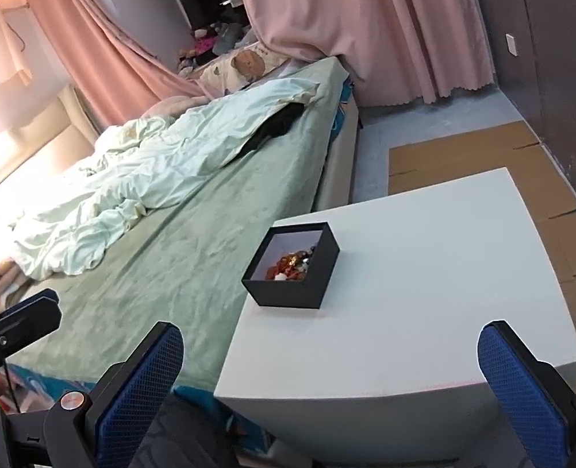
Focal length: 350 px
**Question:** How far from the camera would you say the spot at pixel 406,250 is (millimetres)? No need to be exact. Digits only.
**Answer:** 473

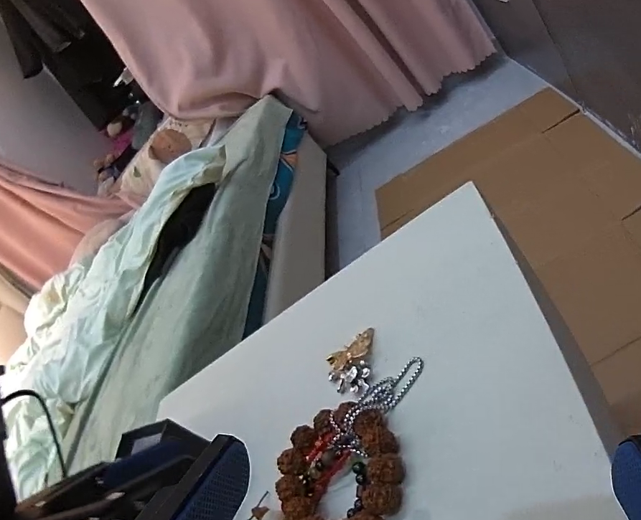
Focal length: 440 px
**Question:** How far from the camera would you say the spot at pixel 257,166 is (millimetres)? No need to be exact. Digits only.
**Answer:** 1142

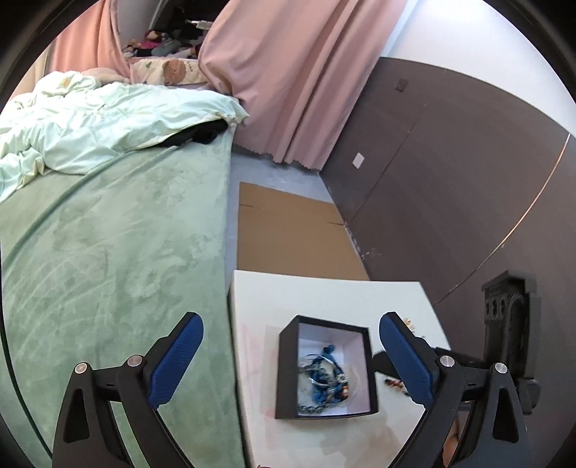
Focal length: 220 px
**Question:** How far from the camera would you say the spot at pixel 354,200 is (millimetres)? No need to be exact. Digits only.
**Answer:** 1315

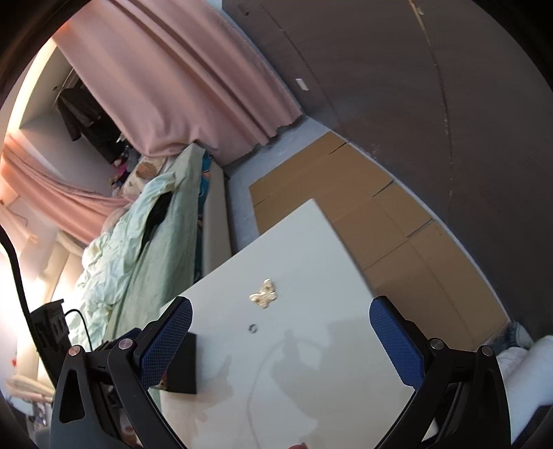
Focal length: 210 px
**Question:** How far from the camera would you say the spot at pixel 241,398 is (millimetres)? No need to be exact. Digits only.
**Answer:** 218

